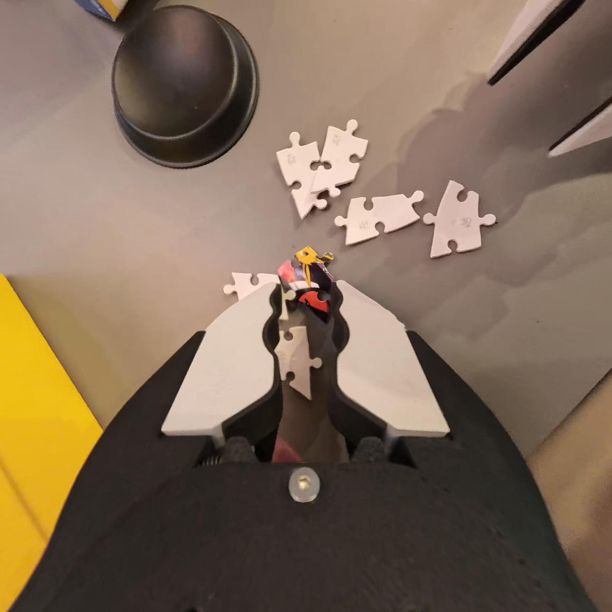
Let me know the depth of the spot at pixel (x=479, y=287).
[a] 44.1 centimeters [b] 24.5 centimeters [c] 13.6 centimeters [d] 7.6 centimeters
Answer: c
Depth reading at the spot at pixel (x=593, y=75)?
[a] 12.8 centimeters [b] 6.5 centimeters
Answer: a
Guess how far the spot at pixel (x=547, y=312) is from the lens.
[a] 13.2 centimeters [b] 7.7 centimeters
Answer: a
